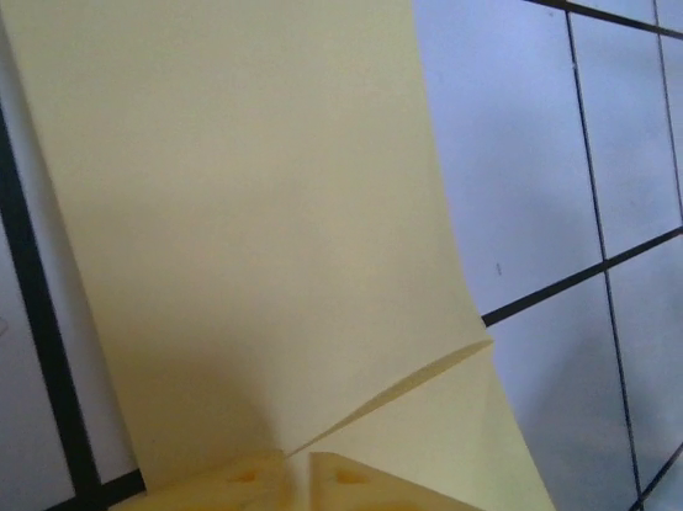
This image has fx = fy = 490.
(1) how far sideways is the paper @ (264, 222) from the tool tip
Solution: left by 0.6 centimetres
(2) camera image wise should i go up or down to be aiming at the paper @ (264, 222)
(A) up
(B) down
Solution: A
